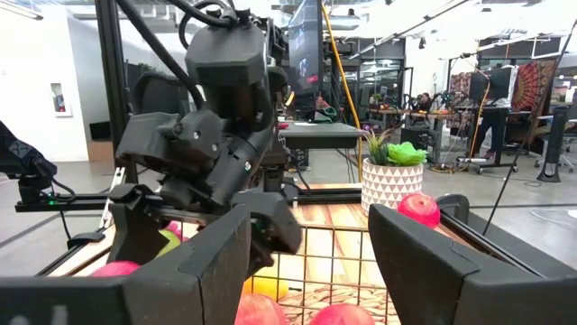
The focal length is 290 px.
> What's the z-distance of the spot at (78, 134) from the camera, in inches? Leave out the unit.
170.3
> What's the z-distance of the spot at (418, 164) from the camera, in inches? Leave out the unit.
24.1
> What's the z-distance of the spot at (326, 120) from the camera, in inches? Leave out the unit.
56.5
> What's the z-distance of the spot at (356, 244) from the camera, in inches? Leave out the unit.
21.2
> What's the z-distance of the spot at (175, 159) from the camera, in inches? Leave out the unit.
8.3
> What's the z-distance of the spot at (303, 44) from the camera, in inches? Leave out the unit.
43.1
